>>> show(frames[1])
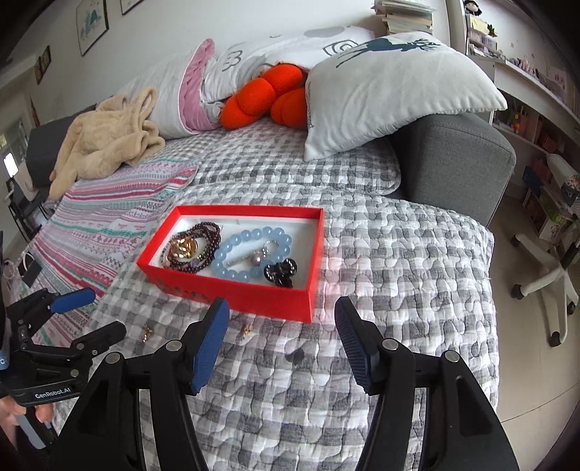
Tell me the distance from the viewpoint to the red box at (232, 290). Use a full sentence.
The estimated depth of the red box at (232, 290) from the camera is 18cm.
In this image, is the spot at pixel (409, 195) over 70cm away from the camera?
no
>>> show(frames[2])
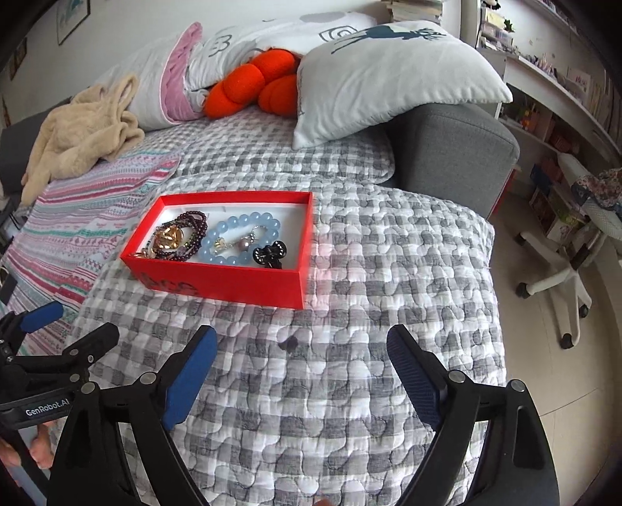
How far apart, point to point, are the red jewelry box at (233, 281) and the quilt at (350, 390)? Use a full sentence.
The 3D distance between the red jewelry box at (233, 281) and the quilt at (350, 390) comes to 13cm.
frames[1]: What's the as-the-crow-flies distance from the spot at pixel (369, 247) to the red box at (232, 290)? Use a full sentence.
The spot at pixel (369, 247) and the red box at (232, 290) are 16cm apart.
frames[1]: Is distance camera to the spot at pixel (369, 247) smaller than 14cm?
no
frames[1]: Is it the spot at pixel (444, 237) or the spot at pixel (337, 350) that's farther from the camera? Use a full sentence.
Depth comparison of the spot at pixel (444, 237) and the spot at pixel (337, 350): the farther is the spot at pixel (444, 237).
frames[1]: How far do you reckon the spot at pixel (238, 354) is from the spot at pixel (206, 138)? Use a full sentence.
Measured in 3D, the distance from the spot at pixel (238, 354) to the spot at pixel (206, 138) is 80cm.
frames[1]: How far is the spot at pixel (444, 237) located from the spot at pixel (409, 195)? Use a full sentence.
Going straight from the spot at pixel (444, 237) to the spot at pixel (409, 195) covers 12cm.
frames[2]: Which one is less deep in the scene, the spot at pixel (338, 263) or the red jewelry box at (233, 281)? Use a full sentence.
Of the spot at pixel (338, 263) and the red jewelry box at (233, 281), the camera is closer to the red jewelry box at (233, 281).
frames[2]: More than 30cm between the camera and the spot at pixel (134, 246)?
no
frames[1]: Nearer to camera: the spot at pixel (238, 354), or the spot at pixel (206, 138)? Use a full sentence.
Measured from the camera, the closer of the spot at pixel (238, 354) and the spot at pixel (206, 138) is the spot at pixel (238, 354).
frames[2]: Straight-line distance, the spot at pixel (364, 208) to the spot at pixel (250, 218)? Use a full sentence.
The spot at pixel (364, 208) and the spot at pixel (250, 218) are 14cm apart.
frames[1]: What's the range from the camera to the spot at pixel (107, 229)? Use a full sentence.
The estimated depth of the spot at pixel (107, 229) from the camera is 43cm.
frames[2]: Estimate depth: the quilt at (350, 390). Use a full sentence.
In camera coordinates, the quilt at (350, 390) has a depth of 16cm.
